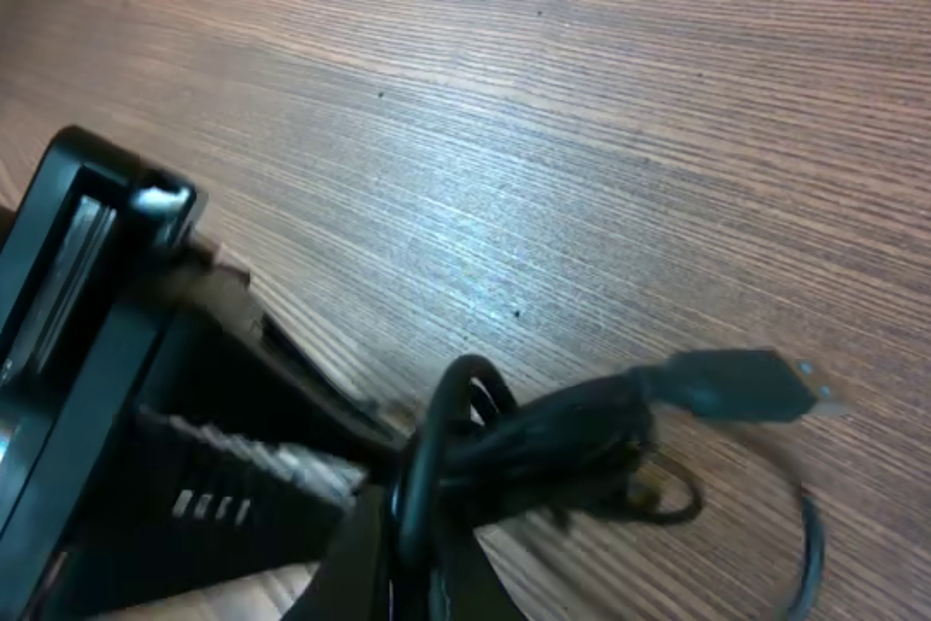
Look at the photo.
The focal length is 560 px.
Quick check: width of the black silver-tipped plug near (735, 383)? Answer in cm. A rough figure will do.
Approximately 2 centimetres
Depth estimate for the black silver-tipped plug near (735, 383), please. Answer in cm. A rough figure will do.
Approximately 18 centimetres
